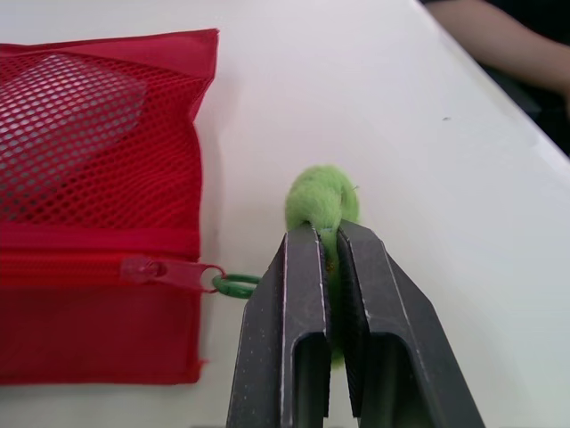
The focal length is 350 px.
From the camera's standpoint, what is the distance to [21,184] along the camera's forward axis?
0.126 m

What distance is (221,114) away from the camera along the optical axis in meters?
0.187

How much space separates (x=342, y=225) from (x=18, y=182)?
119 mm

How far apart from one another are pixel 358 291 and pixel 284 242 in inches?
0.81

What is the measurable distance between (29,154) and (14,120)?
0.018 m

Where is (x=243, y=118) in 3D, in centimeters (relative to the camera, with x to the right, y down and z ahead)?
(-2.3, -5.1, 18.7)

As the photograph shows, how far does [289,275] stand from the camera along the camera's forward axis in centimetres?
6.7

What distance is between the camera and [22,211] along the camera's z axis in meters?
0.121

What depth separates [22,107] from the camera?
0.143m

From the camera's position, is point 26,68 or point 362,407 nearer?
point 362,407

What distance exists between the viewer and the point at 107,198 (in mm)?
128

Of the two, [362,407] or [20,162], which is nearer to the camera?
[362,407]

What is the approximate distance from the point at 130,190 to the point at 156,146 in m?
0.028

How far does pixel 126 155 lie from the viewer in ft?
0.473

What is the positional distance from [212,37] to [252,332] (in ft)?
0.613

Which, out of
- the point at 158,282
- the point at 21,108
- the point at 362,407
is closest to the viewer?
the point at 362,407

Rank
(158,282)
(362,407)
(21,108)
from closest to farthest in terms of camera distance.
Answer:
(362,407)
(158,282)
(21,108)

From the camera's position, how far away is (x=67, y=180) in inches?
5.14

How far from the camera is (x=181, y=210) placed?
13.4cm

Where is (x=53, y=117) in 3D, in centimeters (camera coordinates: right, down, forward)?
(-9.6, -4.0, 14.3)

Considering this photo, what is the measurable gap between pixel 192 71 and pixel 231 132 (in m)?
0.039

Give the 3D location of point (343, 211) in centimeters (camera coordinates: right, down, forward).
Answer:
(1.6, -0.1, 9.6)

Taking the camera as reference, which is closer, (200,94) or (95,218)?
(95,218)
